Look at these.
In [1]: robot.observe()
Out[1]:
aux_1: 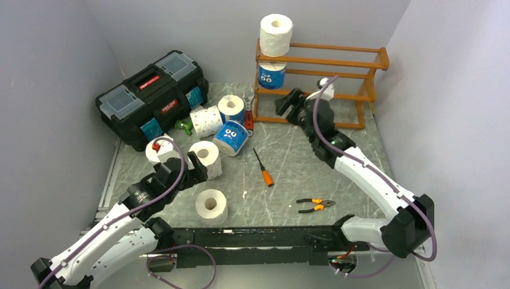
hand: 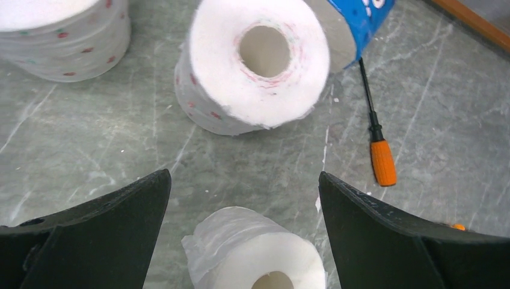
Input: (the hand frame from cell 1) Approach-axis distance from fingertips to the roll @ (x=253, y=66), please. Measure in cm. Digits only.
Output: 8.7
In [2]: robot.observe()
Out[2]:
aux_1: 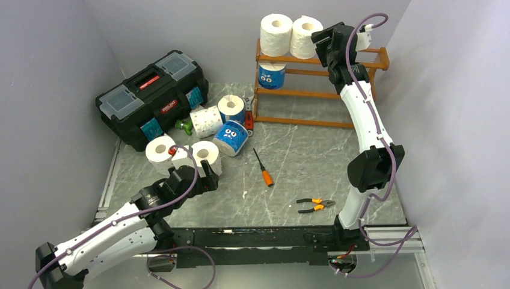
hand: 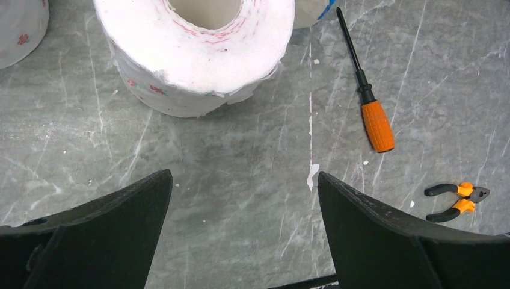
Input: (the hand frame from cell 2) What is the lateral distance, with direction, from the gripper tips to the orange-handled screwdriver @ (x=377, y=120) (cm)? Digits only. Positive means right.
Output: 15.4
